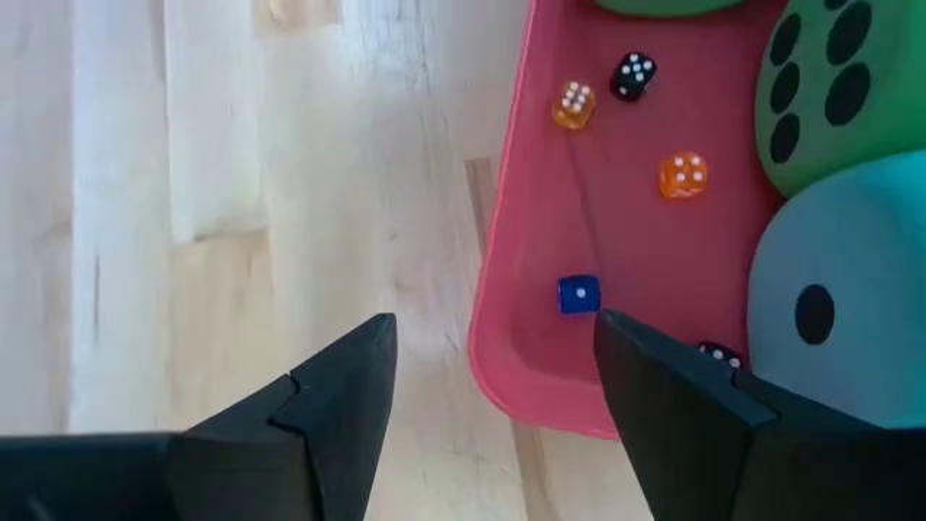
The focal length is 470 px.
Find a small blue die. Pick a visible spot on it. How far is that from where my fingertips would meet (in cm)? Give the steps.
Where the fingertips would meet: pixel (506, 339), depth ≈ 10.9 cm
Small blue die: pixel (580, 287), depth ≈ 17.4 cm
Forward = object depth − fingertip depth = 17.4 − 10.9 = 6.5 cm
Right of the fingertips ≈ 3.4 cm
Down from the fingertips ≈ -0.8 cm
Distance = √(forward² + right² + down²) = √(6.5² + 3.4² + (-0.8)²) = 7.4 cm
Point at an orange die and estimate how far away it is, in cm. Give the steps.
Pixel: (573, 107)
Opposite edges: (563, 126), (583, 86)
Size in the image = √((583 − 563)² + (126 − 86)²) = 45 px
True size ≈ 1.7 cm
Depth = focal length × true size / size in the image = 470 × 1.7 / 45 = 17.8 cm
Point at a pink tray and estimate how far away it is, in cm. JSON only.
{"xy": [586, 219], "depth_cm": 18.8}
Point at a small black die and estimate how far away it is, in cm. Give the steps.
Pixel: (634, 73)
Opposite edges: (617, 66), (647, 85)
Size in the image = √((647 − 617)² + (85 − 66)²) = 36 px
True size ≈ 1.4 cm
Depth = focal length × true size / size in the image = 470 × 1.4 / 36 = 18.3 cm
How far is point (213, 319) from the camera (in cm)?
19.5
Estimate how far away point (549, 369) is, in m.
0.18
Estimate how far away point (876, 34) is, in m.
0.13
